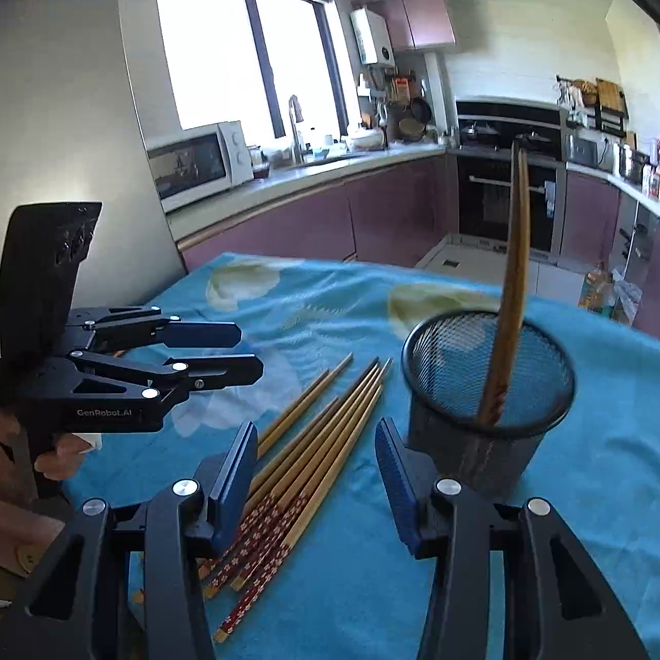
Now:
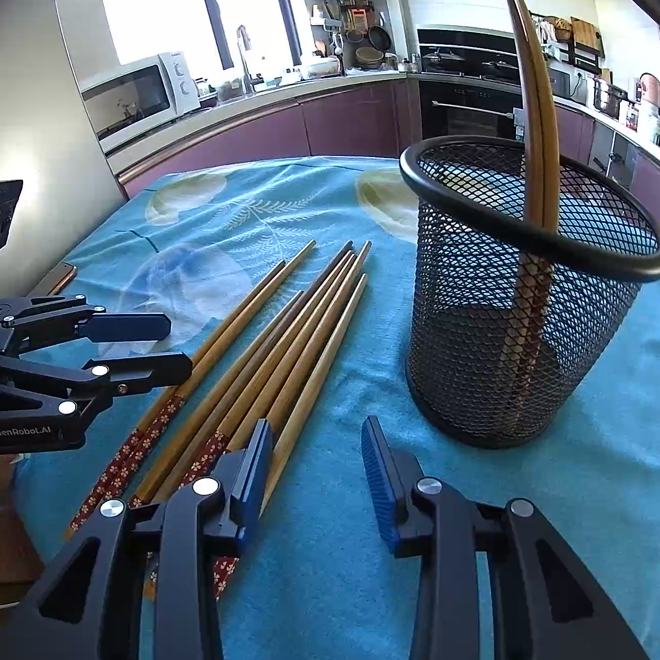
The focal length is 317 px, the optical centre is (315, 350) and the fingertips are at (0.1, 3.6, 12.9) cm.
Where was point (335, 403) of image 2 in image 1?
[351, 481]
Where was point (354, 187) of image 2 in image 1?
[386, 301]
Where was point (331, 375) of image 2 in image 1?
[350, 460]
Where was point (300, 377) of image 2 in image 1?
[330, 461]
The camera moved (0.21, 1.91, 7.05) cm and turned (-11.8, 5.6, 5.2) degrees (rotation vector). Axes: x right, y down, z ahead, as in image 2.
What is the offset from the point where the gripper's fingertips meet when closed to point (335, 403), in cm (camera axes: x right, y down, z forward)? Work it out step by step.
Match in image 1: (351, 481)
Lens distortion: small
Corrected for the turn = (351, 481) rotated by (11.8, -5.6, -5.2) degrees = (327, 407)
Disparity in x = 327 − 335 = -8 px, too small to triangulate
Depth ≈ 13.9 cm
Right of the camera = (x − centre x) × depth ÷ focal length = (335 − 315) × 13.9 ÷ 317 = 0.9 cm
Down from the camera = (y − centre y) × depth ÷ focal length = (403 − 350) × 13.9 ÷ 317 = 2.3 cm
From the fingertips = (right, down, depth) − fingertips = (0.9, 2.3, 13.9) − (0.1, 3.6, 12.9) = (0.8, -1.3, 1.0) cm
Between the fingers? maybe
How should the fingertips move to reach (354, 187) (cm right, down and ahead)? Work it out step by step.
Match in image 1: (386, 301)
Lens distortion: too large to triangulate
Depth ≈ 26.2 cm
Right of the camera ≈ 3.7 cm
Down from the camera ≈ -15.0 cm
From the fingertips = (right, down, depth) − fingertips = (3.7, -15.0, 26.2) − (0.1, 3.6, 12.9) = (3.6, -18.6, 13.3) cm
Between the fingers? no
